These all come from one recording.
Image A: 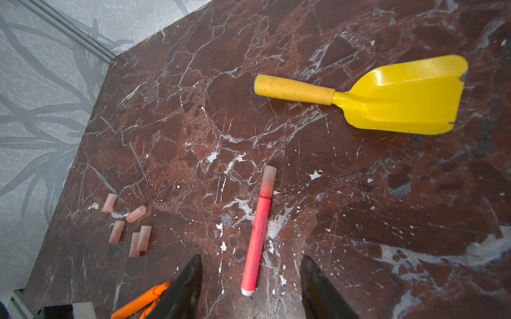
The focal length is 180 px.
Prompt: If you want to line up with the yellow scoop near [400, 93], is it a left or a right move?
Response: right

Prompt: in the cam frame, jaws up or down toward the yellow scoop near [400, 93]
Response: up

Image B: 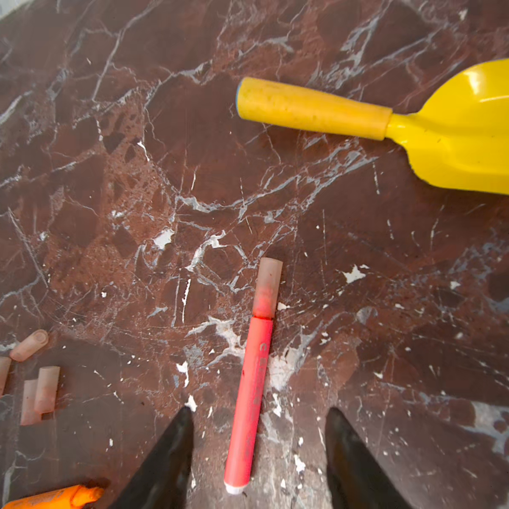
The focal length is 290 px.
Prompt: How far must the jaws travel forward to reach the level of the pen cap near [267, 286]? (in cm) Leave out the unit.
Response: 9.7

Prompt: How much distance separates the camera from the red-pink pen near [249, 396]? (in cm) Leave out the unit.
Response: 17.8

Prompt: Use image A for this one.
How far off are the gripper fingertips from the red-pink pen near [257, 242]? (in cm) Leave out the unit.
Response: 11.4

